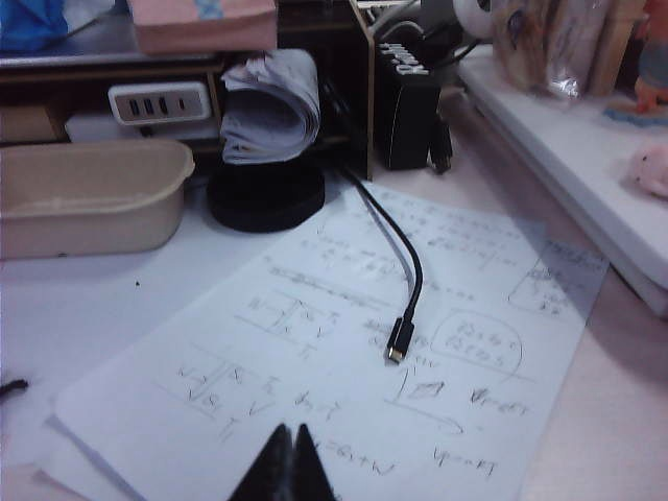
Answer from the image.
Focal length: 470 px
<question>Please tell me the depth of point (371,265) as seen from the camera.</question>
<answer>About 33.9 cm.</answer>
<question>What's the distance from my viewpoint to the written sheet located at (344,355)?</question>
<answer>Approximately 27.2 cm.</answer>
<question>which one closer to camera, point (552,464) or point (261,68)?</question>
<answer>The nearer one is point (552,464).</answer>
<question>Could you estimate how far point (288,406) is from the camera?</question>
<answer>The depth is 24.5 cm.</answer>
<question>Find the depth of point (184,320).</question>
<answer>29.7 cm or so.</answer>
